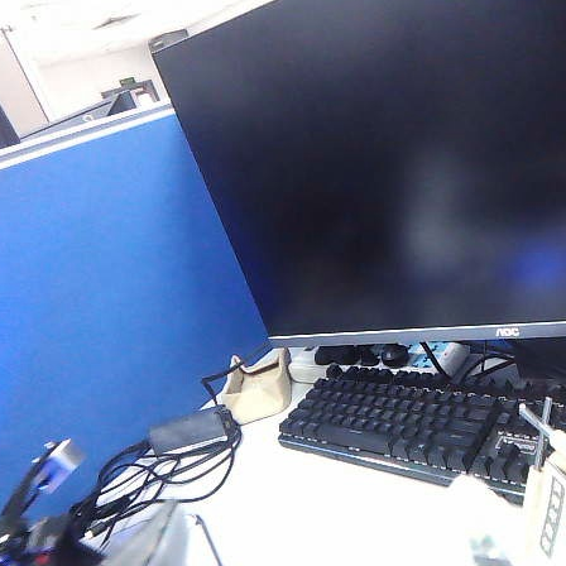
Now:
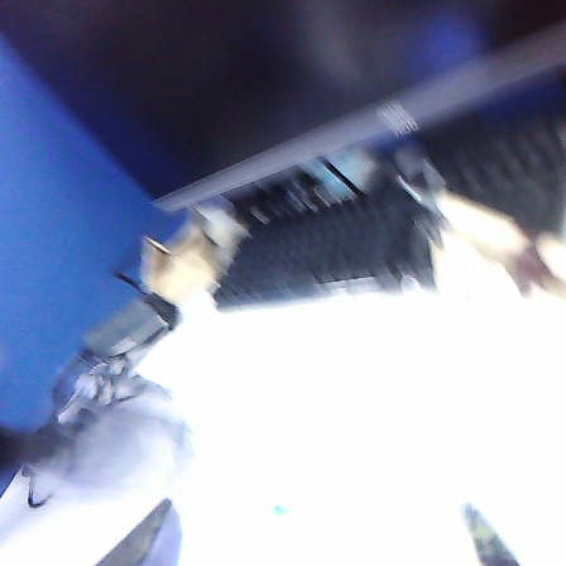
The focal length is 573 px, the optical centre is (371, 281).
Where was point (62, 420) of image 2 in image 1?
[100, 502]
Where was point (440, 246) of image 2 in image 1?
[538, 469]
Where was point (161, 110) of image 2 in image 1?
[309, 265]
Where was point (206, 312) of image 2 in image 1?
[269, 444]
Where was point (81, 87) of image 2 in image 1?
[252, 229]
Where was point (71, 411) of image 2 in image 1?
[112, 495]
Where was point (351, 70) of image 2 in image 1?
[482, 286]
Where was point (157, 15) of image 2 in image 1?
[340, 200]
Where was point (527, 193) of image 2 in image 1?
out of view
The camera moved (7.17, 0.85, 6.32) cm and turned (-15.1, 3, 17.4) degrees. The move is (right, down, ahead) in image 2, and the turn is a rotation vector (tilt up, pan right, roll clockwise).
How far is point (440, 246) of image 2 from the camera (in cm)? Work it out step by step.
Match in image 1: (538, 469)
Lens distortion: small
With the camera's turn undone = (538, 469) rotated by (15.1, -3, -17.4) degrees = (524, 262)
Shift in x = 524 - 440 = 84 px
Pixels from centre = 524 - 371 = 153 px
Depth = (focal length * move right - pixels from centre * move ahead) / shift = (573 * 7.17 - 153 * 6.32) / 84 = (4108.41 - 966.96) / 84 = 3141.45 / 84 = 37.4 cm
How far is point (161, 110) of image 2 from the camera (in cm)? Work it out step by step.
Match in image 1: (309, 265)
Lens distortion: small
With the camera's turn undone = (309, 265) rotated by (15.1, -3, -17.4) degrees = (250, 136)
Shift in x = 250 - 161 = 89 px
Pixels from centre = 250 - 371 = -121 px
Depth = (focal length * move right - pixels from centre * move ahead) / shift = (573 * 7.17 - (-121) * 6.32) / 89 = (4108.41 - (-764.72)) / 89 = 4873.13 / 89 = 54.8 cm
